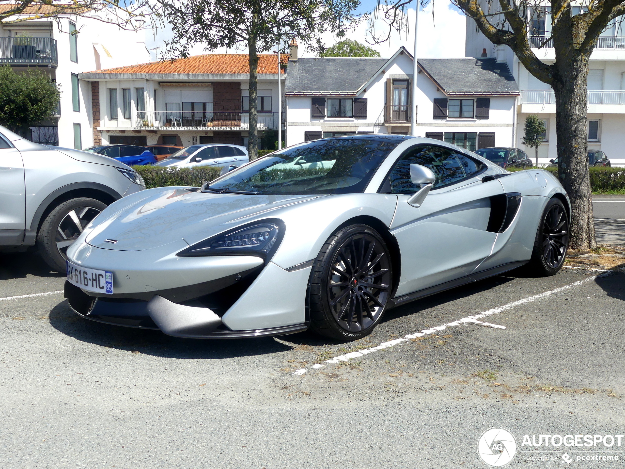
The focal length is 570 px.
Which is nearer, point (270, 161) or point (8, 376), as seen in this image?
point (8, 376)

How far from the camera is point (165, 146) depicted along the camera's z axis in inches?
1126

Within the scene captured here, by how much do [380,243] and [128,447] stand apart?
200 centimetres

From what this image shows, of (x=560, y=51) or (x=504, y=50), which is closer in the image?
(x=560, y=51)

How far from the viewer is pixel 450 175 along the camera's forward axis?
4.46m

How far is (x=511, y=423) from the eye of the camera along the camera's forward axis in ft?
8.19

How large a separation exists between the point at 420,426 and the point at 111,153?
23938 mm

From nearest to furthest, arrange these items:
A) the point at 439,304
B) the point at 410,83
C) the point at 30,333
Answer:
the point at 30,333, the point at 439,304, the point at 410,83

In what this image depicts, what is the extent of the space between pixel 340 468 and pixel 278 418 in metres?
0.49

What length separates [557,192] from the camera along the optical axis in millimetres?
5406

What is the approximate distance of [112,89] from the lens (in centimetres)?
3938

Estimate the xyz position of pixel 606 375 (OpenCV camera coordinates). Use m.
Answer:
(1.59, 0.76, 3.07)

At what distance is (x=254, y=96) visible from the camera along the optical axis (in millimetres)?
14617

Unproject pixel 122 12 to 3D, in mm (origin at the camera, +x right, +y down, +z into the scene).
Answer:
(-3330, -3895, 9977)

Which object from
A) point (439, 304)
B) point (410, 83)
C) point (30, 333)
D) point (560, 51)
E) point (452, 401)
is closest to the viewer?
point (452, 401)

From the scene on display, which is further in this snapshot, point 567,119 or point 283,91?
point 283,91

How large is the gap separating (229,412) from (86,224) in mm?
3431

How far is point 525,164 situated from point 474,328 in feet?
68.7

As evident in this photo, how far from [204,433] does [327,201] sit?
63.6 inches

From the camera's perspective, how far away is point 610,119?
3775 centimetres

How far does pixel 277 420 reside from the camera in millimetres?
2512

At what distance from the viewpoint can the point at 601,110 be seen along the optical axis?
36.7 metres

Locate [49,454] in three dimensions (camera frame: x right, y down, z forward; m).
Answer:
(-1.02, 0.85, 2.20)
